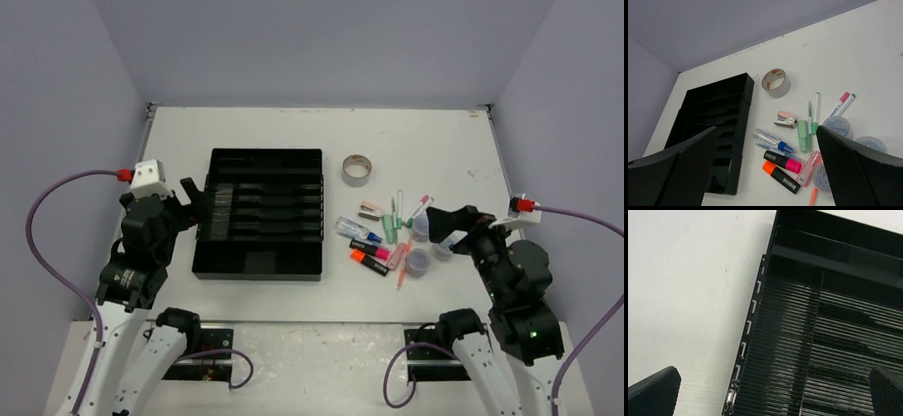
the tray at (881, 239) left-right relation to gripper: right
estimated depth of the tray at (881, 239) (inches): 18
